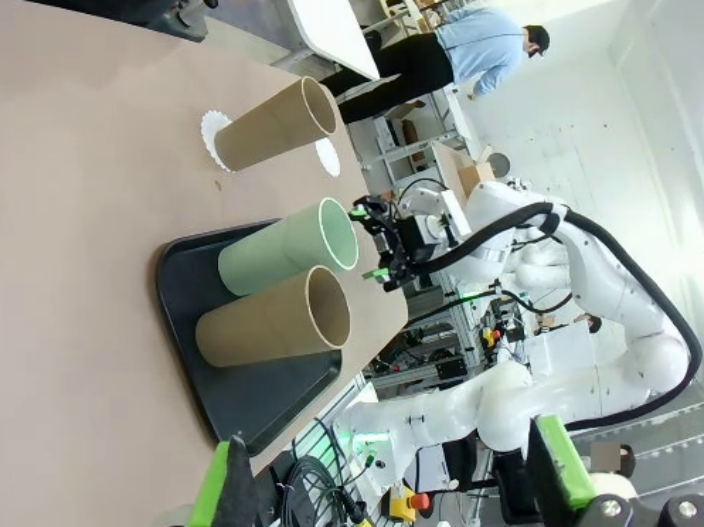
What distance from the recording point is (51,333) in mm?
392

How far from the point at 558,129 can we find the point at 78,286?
5561 millimetres

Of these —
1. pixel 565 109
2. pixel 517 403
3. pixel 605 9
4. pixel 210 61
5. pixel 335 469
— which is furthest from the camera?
pixel 565 109

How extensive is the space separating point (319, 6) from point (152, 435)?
1306mm

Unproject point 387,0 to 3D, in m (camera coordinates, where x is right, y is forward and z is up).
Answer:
(0.289, 3.865, 2.179)

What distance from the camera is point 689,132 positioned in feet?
12.735

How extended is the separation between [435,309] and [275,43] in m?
1.926

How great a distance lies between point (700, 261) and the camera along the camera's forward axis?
14.281ft

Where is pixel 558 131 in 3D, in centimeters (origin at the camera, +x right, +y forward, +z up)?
(224.7, 516.9, 146.3)

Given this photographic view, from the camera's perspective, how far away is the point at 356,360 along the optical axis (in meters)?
0.892

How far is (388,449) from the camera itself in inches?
41.78

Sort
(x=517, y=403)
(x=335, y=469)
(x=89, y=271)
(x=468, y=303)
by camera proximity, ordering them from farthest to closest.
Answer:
(x=468, y=303) > (x=335, y=469) > (x=517, y=403) > (x=89, y=271)

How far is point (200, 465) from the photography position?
502 millimetres

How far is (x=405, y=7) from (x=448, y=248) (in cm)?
327.3

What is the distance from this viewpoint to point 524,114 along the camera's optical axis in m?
5.275

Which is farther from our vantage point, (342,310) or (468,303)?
(468,303)

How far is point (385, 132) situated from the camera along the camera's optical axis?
358.2cm

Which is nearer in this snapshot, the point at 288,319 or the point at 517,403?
the point at 288,319

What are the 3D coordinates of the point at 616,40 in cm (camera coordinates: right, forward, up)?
(276.4, 453.9, 237.3)

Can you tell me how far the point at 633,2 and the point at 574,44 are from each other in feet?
2.601

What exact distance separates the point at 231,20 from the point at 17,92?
2530 mm

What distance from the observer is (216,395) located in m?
0.556
